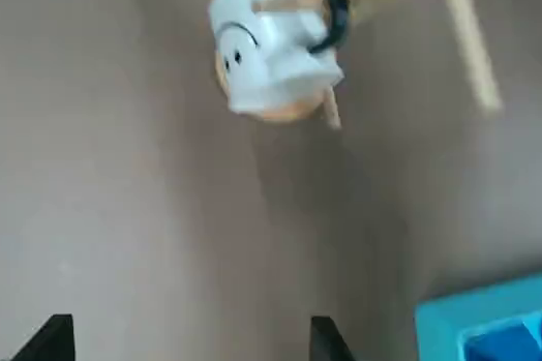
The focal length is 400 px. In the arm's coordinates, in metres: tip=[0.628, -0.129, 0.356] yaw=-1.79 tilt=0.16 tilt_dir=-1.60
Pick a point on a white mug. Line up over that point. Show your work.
White mug: pixel (271, 40)
Where the gripper would land: (169, 204)
Gap right in the picture: about 0.069 m
Gap up in the picture: about 0.145 m
Picture right, in the arm's axes = (cos(yaw), sin(yaw)) = (cos(-1.79), sin(-1.79)) = (-0.217, -0.976)
Picture up, in the arm's axes = (-sin(yaw), cos(yaw)) = (0.976, -0.217)
Move = gap right * picture right + gap up * picture up = 0.069 * (-0.217, -0.976) + 0.145 * (0.976, -0.217) = (0.127, -0.099) m
Goal = tip + move = (0.628, -0.129) + (0.127, -0.099) = (0.755, -0.228) m
Distance to move = sqrt(0.127^2 + (-0.099)^2) = 0.161 m
Lined up before the move (within 0.02 m)? 0.161 >= 0.02, so no
